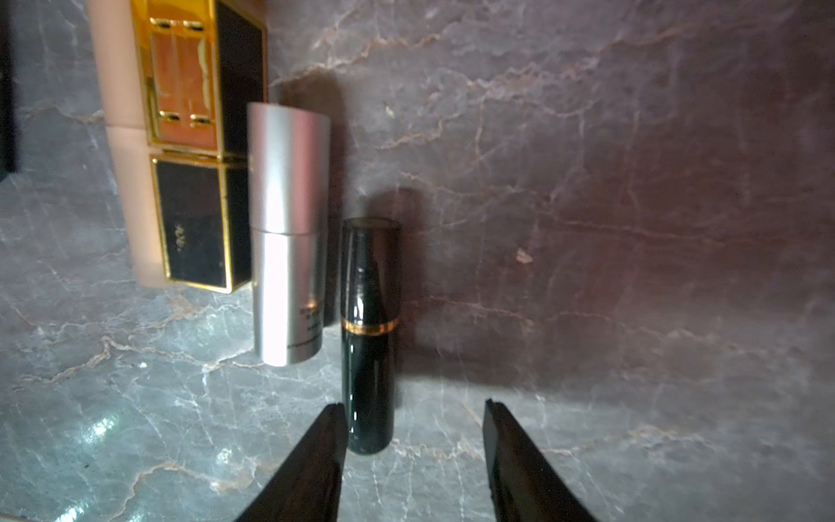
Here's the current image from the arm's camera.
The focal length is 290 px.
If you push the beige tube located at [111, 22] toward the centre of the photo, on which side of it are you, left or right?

Left

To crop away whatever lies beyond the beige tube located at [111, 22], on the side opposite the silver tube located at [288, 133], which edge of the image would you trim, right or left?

Left

